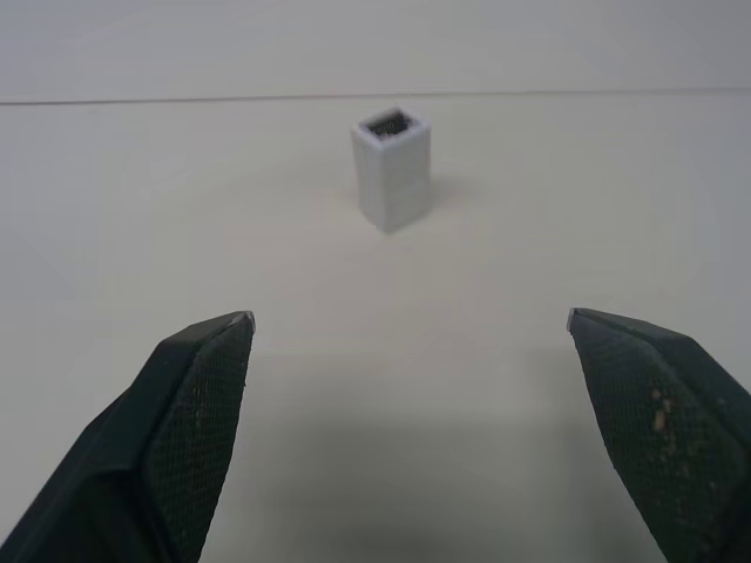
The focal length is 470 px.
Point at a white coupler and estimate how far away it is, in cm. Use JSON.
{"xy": [392, 168], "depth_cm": 14.8}
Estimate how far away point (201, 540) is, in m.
0.070
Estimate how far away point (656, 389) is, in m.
0.070
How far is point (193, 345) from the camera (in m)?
0.074
